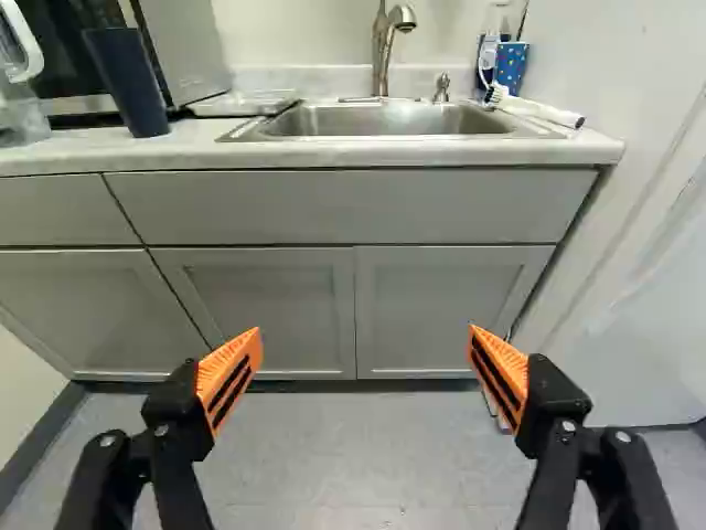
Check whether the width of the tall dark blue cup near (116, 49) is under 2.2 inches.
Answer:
No.
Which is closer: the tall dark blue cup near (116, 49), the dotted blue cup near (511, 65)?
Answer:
It's the tall dark blue cup.
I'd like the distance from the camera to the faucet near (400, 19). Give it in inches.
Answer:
Roughly 20.8 inches from the viewpoint.
